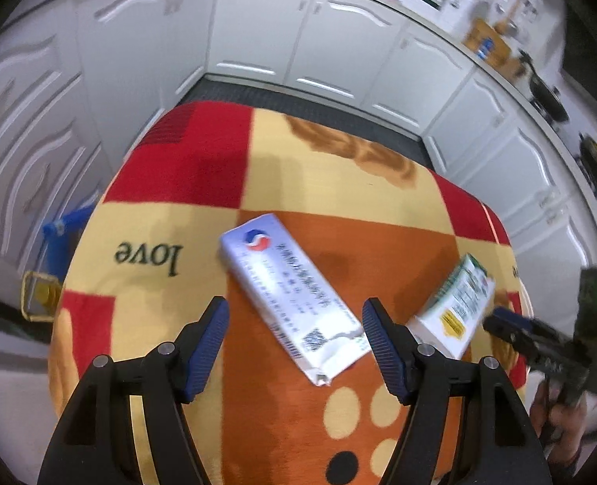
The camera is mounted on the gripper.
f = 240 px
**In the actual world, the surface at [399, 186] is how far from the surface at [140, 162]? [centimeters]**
Approximately 28.1 cm.

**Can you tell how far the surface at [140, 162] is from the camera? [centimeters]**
The camera is 18.4 cm from the surface at [140, 162].

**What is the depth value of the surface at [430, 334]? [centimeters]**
About 14.7 cm from the camera.

